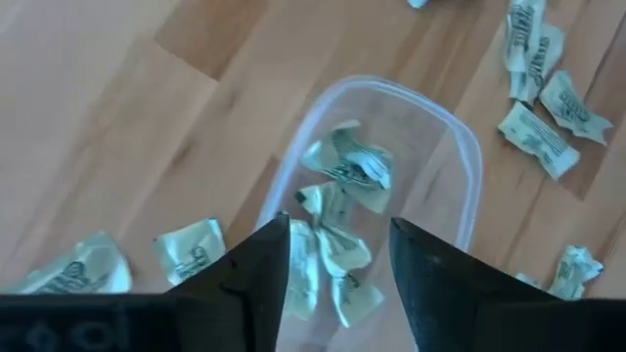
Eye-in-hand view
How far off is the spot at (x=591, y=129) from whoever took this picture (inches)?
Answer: 9.2
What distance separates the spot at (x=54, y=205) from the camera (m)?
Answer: 0.152
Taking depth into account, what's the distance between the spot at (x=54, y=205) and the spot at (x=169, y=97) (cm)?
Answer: 7.6
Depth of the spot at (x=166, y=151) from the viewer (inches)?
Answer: 6.4
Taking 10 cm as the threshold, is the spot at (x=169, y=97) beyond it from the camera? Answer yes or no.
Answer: Yes
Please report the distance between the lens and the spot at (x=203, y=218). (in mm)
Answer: 170
